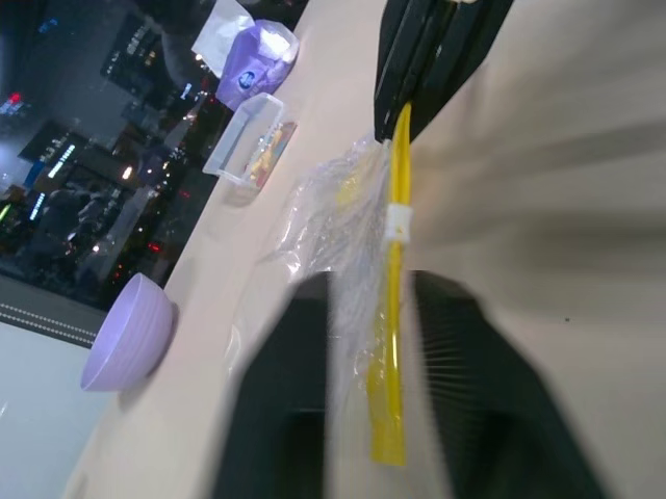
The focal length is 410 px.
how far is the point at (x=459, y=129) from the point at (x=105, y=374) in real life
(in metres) Around 0.356 metres
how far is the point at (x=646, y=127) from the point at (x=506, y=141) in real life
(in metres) Around 0.052 metres
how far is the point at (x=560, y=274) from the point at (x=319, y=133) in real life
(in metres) Around 0.264 metres
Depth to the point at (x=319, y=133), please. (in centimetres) Around 35.5 centimetres
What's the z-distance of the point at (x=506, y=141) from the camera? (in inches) Around 6.9 inches
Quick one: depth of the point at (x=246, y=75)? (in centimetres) Around 55.7 centimetres
